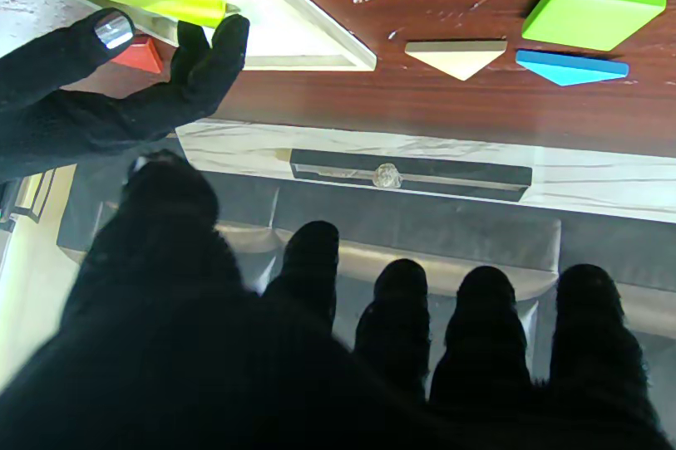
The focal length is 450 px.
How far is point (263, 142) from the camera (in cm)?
73.0
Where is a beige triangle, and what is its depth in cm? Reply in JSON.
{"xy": [478, 50], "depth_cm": 27.7}
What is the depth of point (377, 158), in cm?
65.9
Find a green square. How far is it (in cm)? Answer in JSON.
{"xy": [589, 12], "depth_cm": 20.8}
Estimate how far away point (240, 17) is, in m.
0.26
